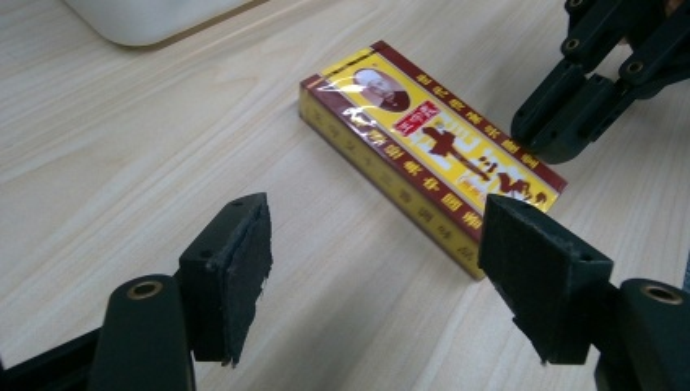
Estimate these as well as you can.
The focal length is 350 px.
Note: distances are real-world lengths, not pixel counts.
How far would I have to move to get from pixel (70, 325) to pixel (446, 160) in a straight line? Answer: about 15.7 cm
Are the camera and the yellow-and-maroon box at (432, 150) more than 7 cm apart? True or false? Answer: true
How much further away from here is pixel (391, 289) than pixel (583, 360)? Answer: about 7.6 cm
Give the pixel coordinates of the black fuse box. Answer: I can't find the black fuse box in this picture.
